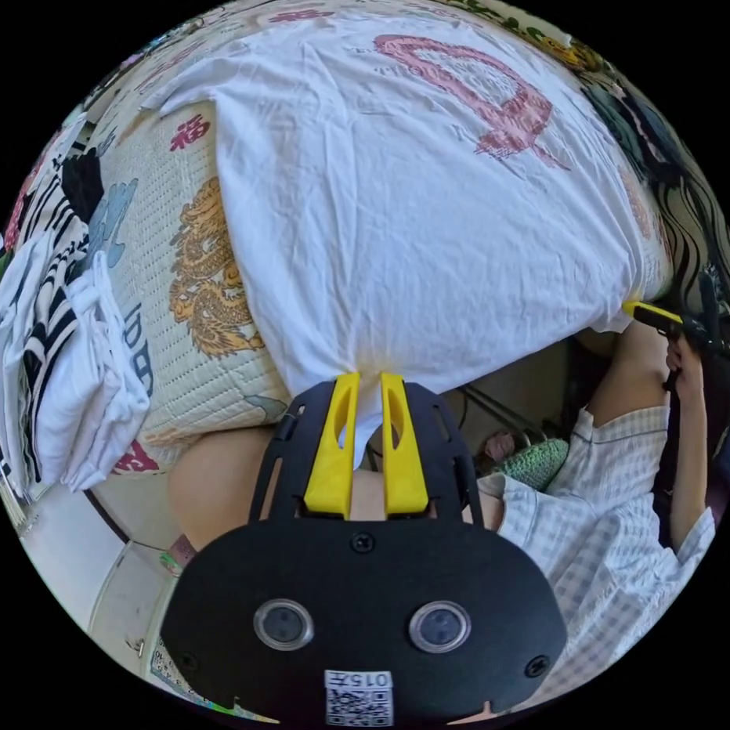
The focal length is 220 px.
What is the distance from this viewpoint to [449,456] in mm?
73

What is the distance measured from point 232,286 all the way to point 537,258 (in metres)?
0.310

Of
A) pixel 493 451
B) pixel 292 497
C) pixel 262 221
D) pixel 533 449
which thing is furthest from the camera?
pixel 493 451

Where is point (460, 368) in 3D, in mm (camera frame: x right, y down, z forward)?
(95, 3, 206)

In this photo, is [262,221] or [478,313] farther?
[478,313]

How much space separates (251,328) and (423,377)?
160 mm

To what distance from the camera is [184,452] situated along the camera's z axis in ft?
0.670

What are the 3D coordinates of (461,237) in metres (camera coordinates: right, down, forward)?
(0.088, -0.117, 0.171)

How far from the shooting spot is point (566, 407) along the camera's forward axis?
992 mm

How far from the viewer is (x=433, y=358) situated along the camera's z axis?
0.642 feet

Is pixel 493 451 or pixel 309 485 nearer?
pixel 309 485

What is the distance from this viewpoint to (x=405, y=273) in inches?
6.82

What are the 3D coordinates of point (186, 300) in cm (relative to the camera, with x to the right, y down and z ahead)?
(-17.1, -6.3, 16.6)

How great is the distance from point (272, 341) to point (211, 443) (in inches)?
6.17

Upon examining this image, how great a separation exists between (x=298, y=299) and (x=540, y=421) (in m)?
1.410

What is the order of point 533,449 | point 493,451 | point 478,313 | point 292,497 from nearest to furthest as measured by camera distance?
1. point 292,497
2. point 478,313
3. point 533,449
4. point 493,451

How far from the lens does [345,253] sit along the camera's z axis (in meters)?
0.165

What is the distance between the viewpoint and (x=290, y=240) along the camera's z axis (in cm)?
15.7

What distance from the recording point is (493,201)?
0.538 ft

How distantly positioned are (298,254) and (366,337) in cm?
8.8

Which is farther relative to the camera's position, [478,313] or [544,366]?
[544,366]

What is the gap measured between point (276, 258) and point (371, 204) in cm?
9.2

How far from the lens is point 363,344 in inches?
7.16
